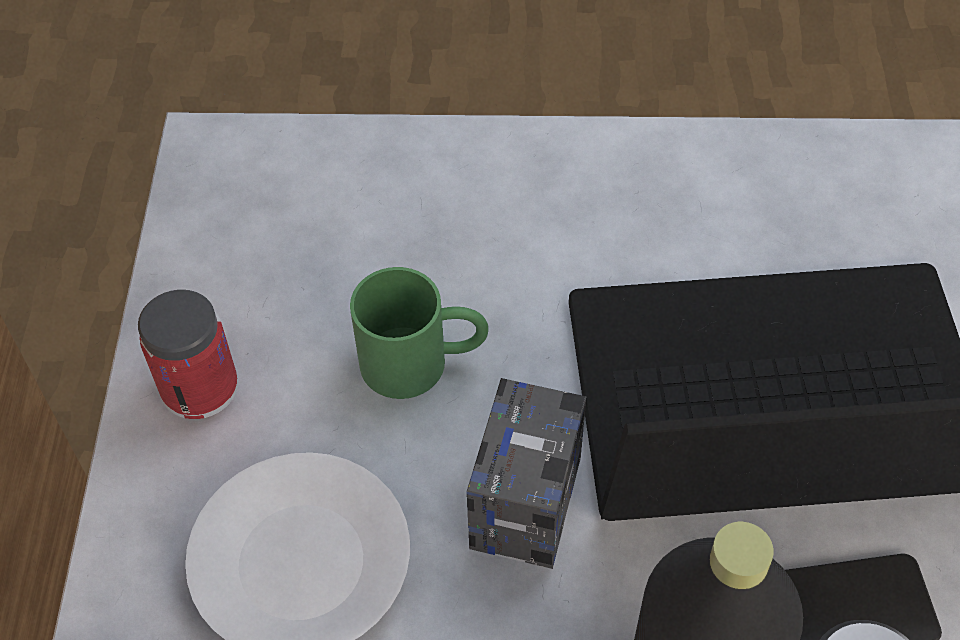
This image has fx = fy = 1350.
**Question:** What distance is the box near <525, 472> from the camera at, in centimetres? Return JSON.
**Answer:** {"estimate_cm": 94.9}

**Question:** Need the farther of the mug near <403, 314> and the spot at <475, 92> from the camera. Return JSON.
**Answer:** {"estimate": "spot at <475, 92>"}

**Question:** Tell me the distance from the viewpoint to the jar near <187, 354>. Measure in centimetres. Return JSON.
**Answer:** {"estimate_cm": 101.3}

